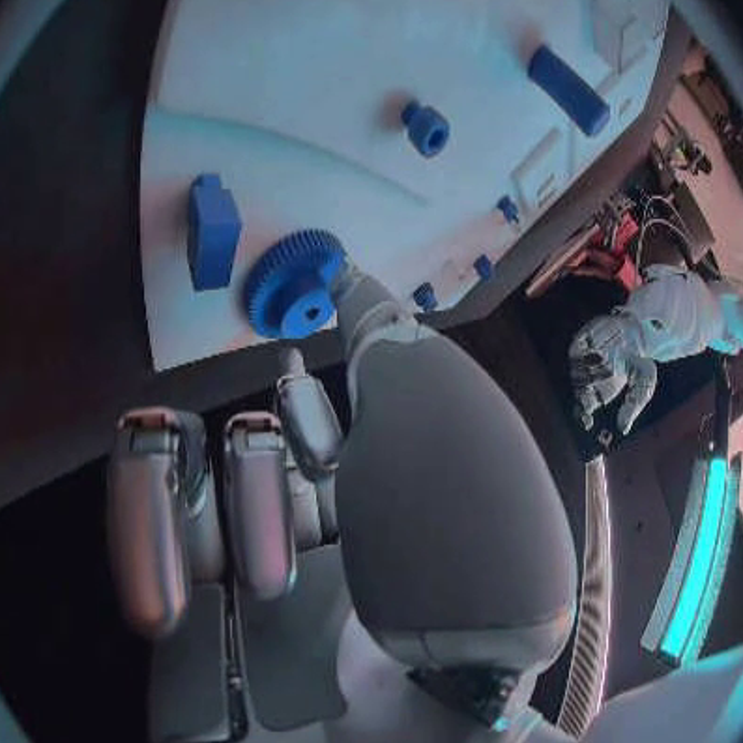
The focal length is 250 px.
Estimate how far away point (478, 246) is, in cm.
23.9
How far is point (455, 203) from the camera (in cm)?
15.2
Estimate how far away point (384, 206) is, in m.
0.123
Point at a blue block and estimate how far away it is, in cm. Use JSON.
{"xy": [214, 229], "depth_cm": 5.7}
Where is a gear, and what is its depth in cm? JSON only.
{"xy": [294, 281], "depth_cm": 11.5}
